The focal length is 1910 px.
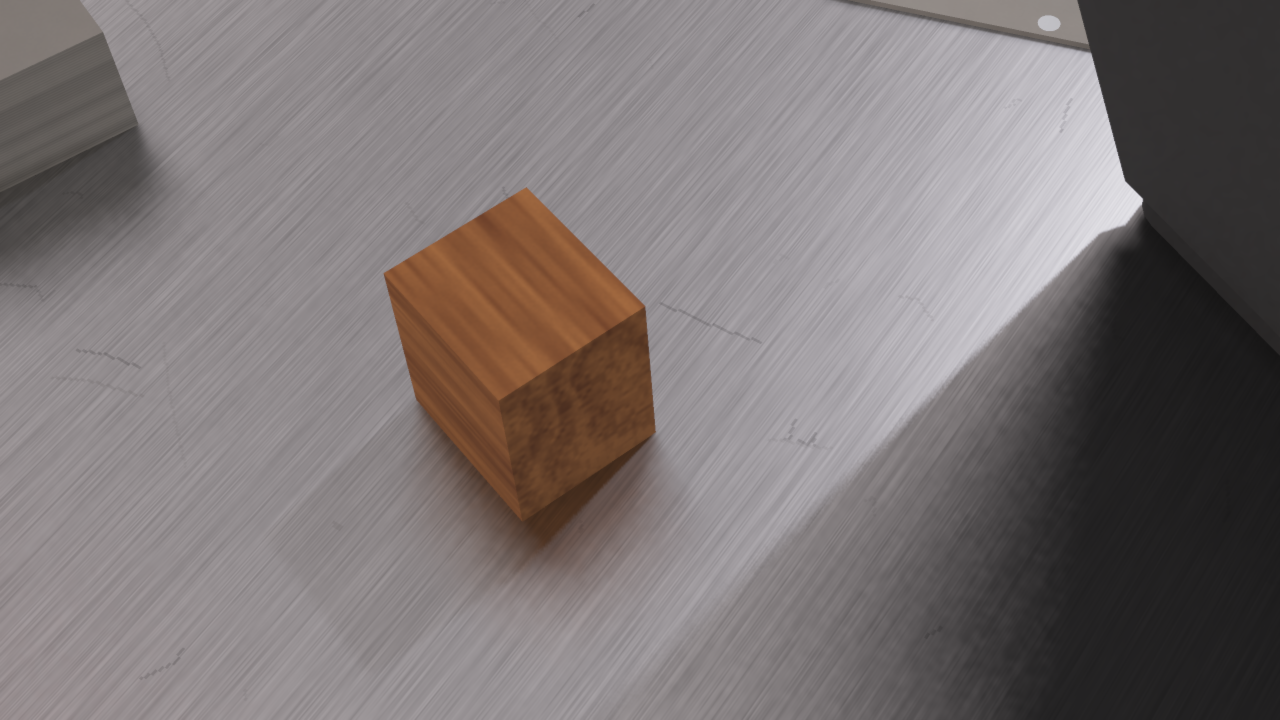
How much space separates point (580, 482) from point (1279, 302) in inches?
5.38

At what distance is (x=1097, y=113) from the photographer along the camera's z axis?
0.423m

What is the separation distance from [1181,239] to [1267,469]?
0.053 m

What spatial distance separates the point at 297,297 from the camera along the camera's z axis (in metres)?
0.405

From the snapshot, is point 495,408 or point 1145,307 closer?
point 495,408

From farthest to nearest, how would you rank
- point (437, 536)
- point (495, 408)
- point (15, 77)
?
1. point (15, 77)
2. point (437, 536)
3. point (495, 408)

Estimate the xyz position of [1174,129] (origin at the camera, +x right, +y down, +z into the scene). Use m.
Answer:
(0.096, -0.041, 0.343)

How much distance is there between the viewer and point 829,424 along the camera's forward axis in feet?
1.242

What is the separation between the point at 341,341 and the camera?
0.397m

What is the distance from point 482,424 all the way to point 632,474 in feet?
0.117

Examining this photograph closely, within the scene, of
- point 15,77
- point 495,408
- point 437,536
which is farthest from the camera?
point 15,77

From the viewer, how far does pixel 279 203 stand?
16.55 inches

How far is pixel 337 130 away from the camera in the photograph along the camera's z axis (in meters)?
0.432

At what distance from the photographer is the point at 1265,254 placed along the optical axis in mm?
345

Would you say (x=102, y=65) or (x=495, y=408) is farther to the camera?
(x=102, y=65)

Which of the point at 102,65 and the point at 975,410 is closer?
the point at 975,410

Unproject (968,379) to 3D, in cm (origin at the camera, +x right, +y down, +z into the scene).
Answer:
(6.6, 0.4, 38.3)

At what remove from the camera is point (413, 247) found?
411 millimetres

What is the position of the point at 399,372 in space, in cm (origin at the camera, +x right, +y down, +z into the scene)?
(-4.9, 0.3, 39.2)

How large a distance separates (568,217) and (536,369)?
81mm

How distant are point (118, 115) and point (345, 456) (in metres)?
0.108

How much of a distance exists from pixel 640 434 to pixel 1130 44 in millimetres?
118

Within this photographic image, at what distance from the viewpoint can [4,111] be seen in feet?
1.352
